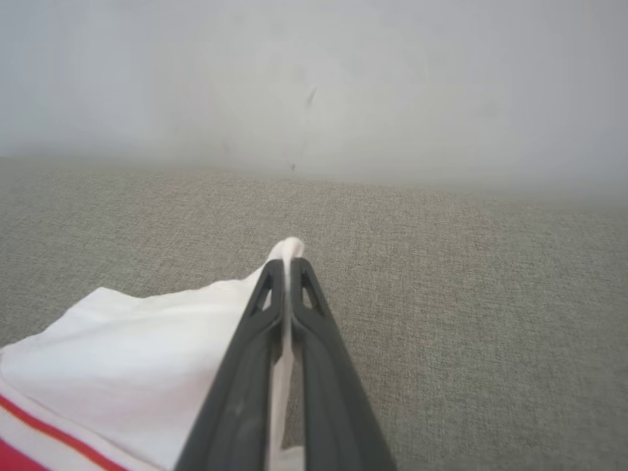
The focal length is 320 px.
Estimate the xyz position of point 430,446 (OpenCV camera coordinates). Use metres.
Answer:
(0.041, 0.075, 0.109)

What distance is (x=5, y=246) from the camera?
180 mm

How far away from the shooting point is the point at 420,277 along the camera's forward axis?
0.164 metres

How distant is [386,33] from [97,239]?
25.9cm

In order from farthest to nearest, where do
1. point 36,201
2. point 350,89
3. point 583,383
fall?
point 350,89 → point 36,201 → point 583,383

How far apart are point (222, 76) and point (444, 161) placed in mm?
236

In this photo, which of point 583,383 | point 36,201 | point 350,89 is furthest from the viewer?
point 350,89

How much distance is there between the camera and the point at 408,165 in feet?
1.145

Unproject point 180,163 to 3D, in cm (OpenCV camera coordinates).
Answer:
(-17.5, -9.3, 42.1)

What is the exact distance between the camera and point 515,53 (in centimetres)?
25.5

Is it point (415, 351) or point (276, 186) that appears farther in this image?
point (276, 186)

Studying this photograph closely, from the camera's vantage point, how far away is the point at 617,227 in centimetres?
19.5

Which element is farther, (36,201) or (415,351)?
(36,201)

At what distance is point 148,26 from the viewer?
0.992 feet

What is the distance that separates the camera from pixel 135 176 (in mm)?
238

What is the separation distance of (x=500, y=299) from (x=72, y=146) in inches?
20.94

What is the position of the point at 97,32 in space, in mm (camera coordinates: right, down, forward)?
(-213, -200, 315)

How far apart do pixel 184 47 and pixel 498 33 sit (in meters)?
0.267

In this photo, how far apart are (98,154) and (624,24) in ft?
1.802

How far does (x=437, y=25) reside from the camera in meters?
0.255

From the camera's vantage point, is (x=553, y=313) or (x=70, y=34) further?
(x=70, y=34)

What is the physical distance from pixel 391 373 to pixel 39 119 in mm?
529

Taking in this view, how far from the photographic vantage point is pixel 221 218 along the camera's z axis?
19.8 cm
